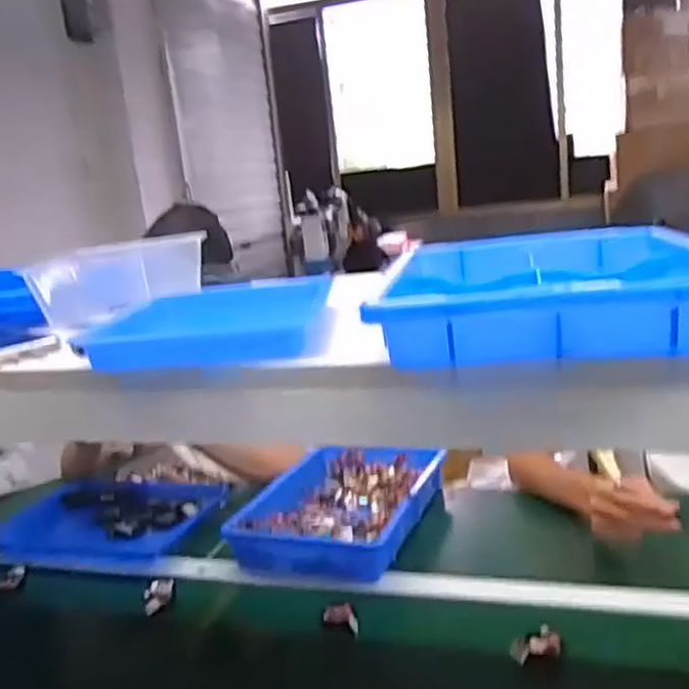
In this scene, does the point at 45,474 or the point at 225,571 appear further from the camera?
the point at 45,474

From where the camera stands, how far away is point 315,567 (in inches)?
37.67

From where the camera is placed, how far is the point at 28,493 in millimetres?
1464

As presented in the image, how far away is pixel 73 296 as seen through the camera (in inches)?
27.85

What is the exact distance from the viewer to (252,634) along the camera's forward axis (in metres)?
0.954

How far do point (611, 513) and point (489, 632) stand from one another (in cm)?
23.3

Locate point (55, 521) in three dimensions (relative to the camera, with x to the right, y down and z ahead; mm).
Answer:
(-497, 305, 1268)

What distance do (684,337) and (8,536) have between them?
1104 millimetres

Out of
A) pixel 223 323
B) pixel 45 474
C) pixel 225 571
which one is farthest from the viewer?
pixel 45 474

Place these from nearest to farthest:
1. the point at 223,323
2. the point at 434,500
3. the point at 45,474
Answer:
the point at 223,323, the point at 434,500, the point at 45,474

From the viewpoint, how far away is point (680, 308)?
38.7cm

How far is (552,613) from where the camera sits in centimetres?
81.1

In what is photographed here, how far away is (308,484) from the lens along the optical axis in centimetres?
120.9

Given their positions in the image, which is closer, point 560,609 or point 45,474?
point 560,609

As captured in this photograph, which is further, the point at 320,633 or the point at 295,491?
the point at 295,491

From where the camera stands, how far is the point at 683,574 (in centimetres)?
110.2

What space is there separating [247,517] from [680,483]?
2.295 ft

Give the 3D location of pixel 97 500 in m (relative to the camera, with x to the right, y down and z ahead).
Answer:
(-0.432, 0.273, 1.289)

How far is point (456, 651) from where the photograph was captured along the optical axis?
786 millimetres

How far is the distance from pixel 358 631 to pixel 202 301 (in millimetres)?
442

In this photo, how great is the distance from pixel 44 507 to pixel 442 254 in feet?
3.030

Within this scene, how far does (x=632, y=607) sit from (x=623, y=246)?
1.376 ft

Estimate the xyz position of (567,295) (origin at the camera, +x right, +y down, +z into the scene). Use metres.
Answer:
(0.122, -0.027, 0.398)
